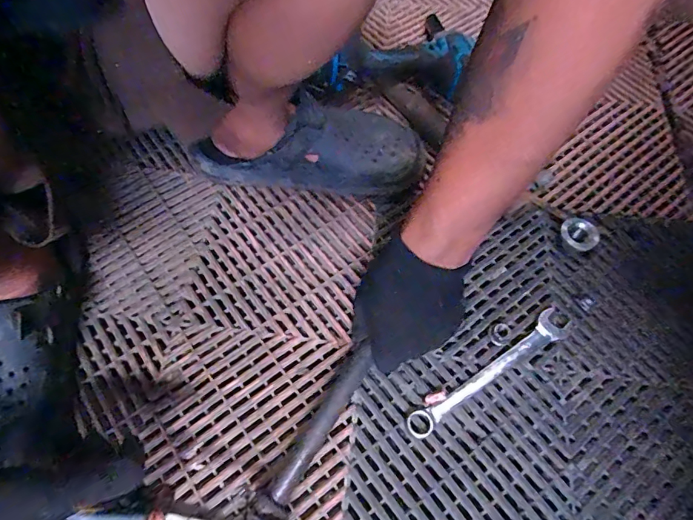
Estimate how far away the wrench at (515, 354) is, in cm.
45.0
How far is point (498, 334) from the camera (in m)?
0.458
